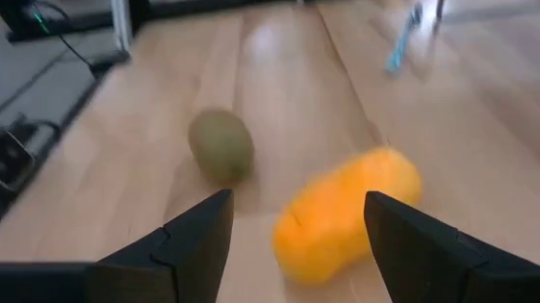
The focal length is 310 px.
The depth at the spot at pixel (126, 182) is 0.286m.
The depth at the spot at pixel (157, 226) is 0.243m.
The depth at the spot at pixel (101, 64) is 0.485m.
The depth at the spot at pixel (346, 225) is 0.168m.
The depth at the spot at pixel (398, 189) is 0.184m.
The depth at the spot at pixel (424, 148) is 0.262m.
The camera is separated from the spot at pixel (283, 287) by 0.193m.
A straight line from the spot at pixel (398, 189) to the spot at pixel (101, 64) would be 0.479m long.
